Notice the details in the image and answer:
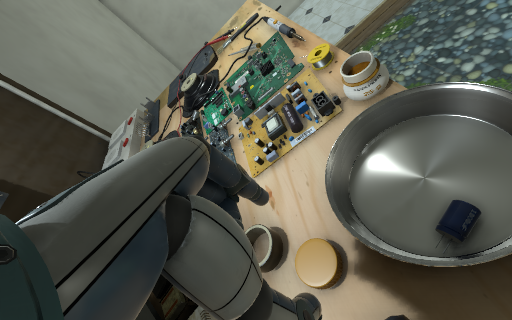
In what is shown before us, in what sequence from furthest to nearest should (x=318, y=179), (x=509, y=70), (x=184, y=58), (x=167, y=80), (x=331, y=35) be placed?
(x=184, y=58) → (x=167, y=80) → (x=331, y=35) → (x=509, y=70) → (x=318, y=179)

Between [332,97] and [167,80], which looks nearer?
[332,97]

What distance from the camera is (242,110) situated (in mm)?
453

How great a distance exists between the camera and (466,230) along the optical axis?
0.532 ft

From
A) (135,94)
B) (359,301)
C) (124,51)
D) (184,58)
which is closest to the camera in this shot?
(359,301)

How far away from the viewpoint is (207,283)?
80 millimetres

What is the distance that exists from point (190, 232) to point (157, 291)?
28.9 cm

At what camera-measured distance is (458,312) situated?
0.544 ft

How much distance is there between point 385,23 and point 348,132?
1.488 meters

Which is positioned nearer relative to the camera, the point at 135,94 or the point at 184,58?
the point at 135,94

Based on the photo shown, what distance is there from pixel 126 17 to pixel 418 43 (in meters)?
1.960

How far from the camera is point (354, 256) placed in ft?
0.732

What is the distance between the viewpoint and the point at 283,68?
1.450ft

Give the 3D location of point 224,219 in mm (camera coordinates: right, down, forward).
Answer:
(-11, 21, 87)

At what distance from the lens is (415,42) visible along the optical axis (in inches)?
46.64

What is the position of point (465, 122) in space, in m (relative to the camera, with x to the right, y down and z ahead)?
(0.176, -0.032, 0.207)

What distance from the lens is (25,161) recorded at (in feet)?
2.030

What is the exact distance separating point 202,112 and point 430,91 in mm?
442

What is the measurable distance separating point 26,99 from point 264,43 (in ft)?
2.423

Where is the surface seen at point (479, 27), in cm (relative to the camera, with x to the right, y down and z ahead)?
(92.4, -54.8, 101.8)

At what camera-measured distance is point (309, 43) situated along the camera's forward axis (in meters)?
0.436

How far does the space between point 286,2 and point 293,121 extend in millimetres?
2193

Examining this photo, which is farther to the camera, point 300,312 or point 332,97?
point 332,97
